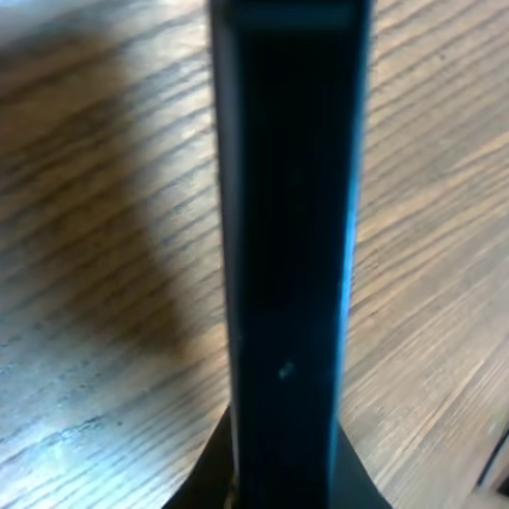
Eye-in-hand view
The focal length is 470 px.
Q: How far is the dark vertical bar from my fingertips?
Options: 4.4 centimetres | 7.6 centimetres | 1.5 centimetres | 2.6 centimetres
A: 7.6 centimetres
